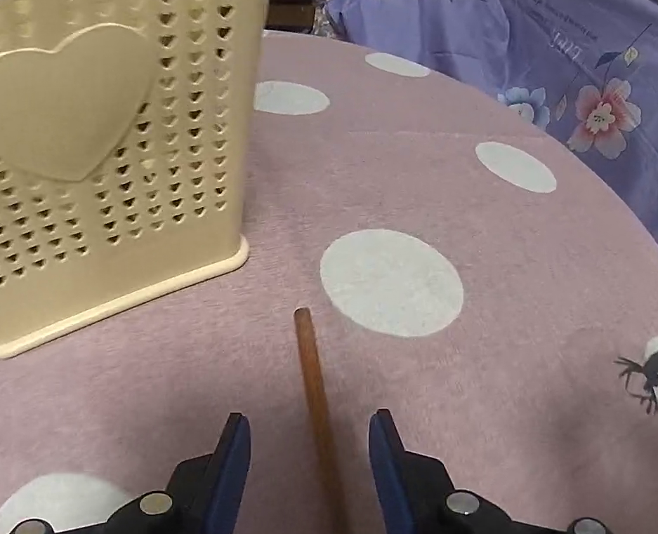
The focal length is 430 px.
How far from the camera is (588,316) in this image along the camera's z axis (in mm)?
211

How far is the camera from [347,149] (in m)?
0.282

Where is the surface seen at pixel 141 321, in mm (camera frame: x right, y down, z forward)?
(-78, 22, 167)

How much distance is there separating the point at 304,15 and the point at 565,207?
0.542m

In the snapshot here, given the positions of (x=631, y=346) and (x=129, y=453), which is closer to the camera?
(x=129, y=453)

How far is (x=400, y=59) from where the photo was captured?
449 millimetres

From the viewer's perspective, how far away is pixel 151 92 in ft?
0.374

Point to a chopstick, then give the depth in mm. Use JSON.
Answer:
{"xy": [320, 404], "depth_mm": 151}

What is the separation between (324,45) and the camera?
44.2 centimetres

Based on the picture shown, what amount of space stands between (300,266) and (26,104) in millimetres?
138

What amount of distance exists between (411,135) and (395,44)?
0.429 meters

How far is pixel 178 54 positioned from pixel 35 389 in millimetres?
134

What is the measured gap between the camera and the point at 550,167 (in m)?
0.327

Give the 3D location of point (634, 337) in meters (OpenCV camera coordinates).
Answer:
(0.182, 0.036, 0.206)

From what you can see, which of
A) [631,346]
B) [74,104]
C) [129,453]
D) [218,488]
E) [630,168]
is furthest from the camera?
[630,168]

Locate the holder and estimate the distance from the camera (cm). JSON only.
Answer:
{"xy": [43, 151], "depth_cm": 10.4}

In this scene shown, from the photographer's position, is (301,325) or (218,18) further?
(301,325)

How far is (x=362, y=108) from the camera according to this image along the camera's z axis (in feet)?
1.093

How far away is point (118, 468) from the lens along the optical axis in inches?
4.86
